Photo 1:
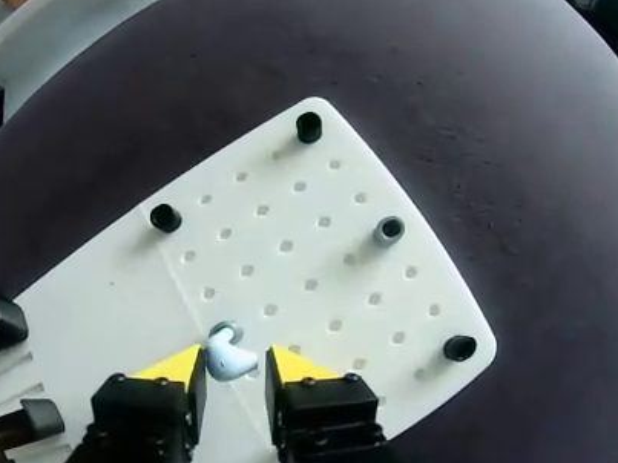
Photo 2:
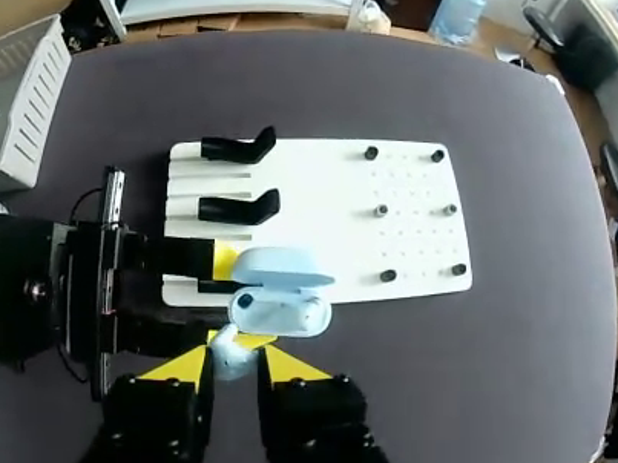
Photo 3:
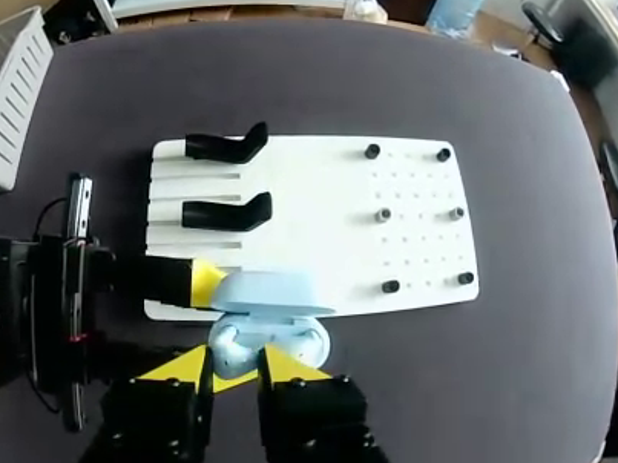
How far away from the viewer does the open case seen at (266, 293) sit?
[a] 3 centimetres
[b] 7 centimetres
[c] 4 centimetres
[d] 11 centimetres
[d] 11 centimetres
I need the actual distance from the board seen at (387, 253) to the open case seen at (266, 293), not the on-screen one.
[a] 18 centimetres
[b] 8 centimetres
[a] 18 centimetres
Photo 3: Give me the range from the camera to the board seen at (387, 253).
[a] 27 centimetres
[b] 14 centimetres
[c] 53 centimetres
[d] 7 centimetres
[a] 27 centimetres
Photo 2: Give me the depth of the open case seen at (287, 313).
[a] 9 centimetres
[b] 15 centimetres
[b] 15 centimetres
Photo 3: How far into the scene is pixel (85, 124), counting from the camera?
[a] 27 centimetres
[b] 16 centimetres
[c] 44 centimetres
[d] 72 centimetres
[a] 27 centimetres
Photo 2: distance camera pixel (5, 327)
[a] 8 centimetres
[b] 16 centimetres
[a] 8 centimetres
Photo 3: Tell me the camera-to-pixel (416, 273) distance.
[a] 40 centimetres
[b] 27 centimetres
[b] 27 centimetres
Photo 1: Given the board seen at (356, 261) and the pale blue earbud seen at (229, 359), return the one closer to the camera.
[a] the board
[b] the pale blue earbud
[b] the pale blue earbud
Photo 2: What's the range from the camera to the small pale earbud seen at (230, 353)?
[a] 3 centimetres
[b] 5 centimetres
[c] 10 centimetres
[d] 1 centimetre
[c] 10 centimetres
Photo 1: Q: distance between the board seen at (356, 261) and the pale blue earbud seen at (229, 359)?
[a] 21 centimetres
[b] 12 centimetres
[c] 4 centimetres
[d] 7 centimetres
[d] 7 centimetres
